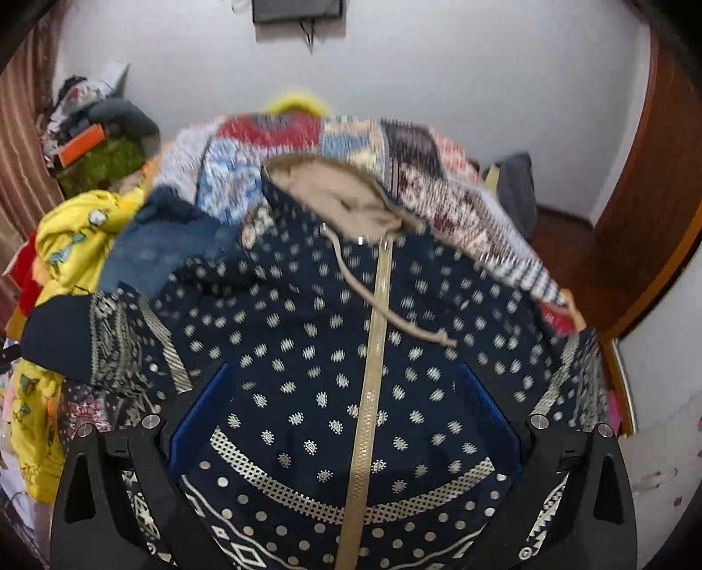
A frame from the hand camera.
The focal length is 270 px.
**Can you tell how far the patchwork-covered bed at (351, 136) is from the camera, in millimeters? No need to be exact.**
560

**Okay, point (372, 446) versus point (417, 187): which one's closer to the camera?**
point (372, 446)

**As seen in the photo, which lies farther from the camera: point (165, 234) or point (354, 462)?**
point (165, 234)

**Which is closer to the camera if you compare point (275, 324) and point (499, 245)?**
point (275, 324)

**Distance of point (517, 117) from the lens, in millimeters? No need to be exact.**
1021

